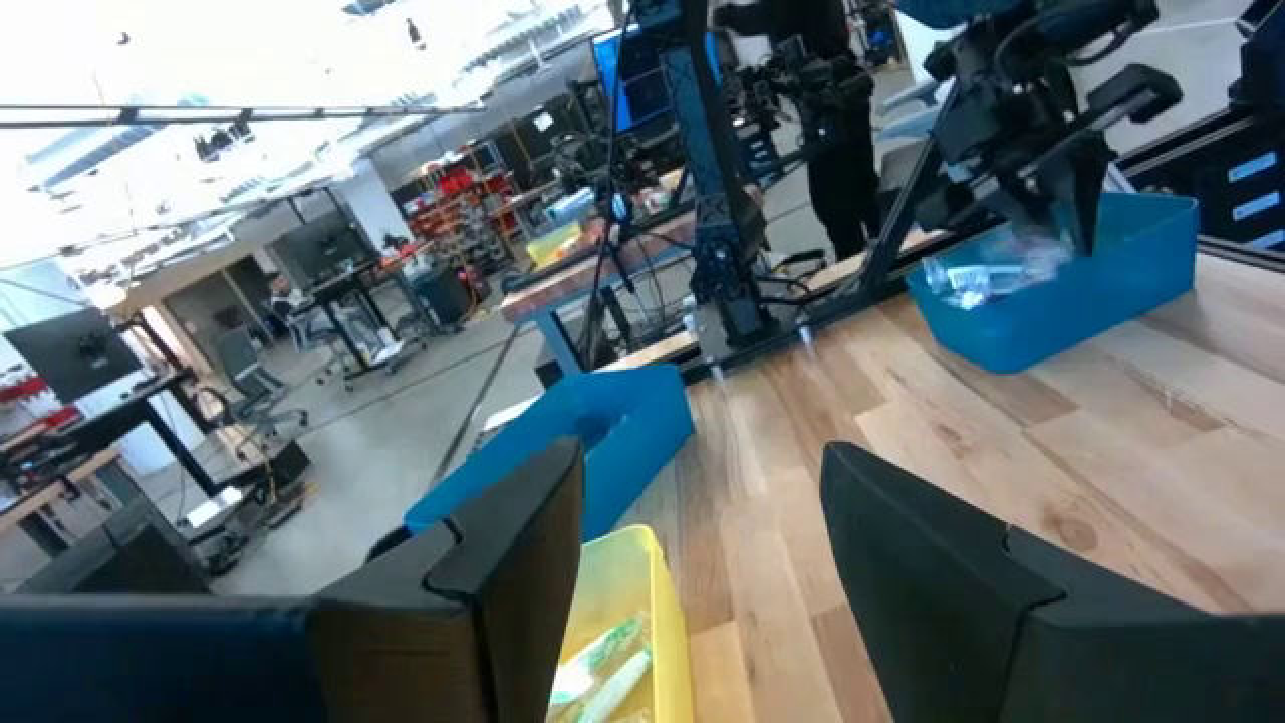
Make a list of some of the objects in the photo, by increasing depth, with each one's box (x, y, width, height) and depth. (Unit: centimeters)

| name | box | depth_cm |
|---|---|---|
| clear plastic bag | [546, 611, 105, 112] | 38.8 |
| yellow plastic bin | [560, 526, 133, 197] | 43.8 |
| blue plastic bin | [908, 193, 291, 181] | 47.4 |
| blue plastic bin | [404, 366, 289, 174] | 58.7 |
| computer monitor | [4, 307, 137, 97] | 333.3 |
| black standing desk | [52, 370, 171, 128] | 335.5 |
| black office chair | [201, 327, 108, 133] | 497.5 |
| computer monitor | [460, 141, 40, 30] | 525.7 |
| computer monitor | [273, 211, 100, 70] | 526.7 |
| black standing desk | [295, 259, 101, 121] | 531.9 |

